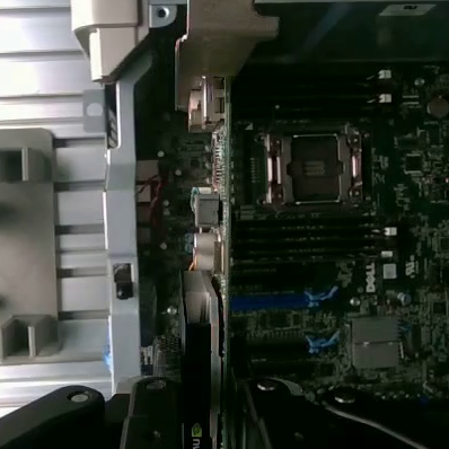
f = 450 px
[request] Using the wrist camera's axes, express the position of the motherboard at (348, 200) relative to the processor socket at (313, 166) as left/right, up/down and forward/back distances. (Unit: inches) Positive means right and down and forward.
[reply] [1.2, 1.2, 0.0]
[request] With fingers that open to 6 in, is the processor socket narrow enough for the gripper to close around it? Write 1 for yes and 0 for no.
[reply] 1
